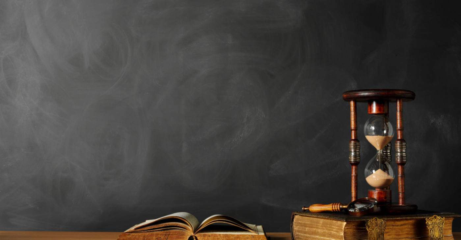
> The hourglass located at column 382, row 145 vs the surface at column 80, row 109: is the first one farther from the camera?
no
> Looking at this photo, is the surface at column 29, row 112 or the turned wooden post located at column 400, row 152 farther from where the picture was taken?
the surface at column 29, row 112
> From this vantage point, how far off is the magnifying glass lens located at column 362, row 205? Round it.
92 cm
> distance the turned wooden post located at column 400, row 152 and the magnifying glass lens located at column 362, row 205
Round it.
13 cm
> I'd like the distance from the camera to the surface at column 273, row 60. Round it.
120 cm
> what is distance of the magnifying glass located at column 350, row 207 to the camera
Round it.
92 cm
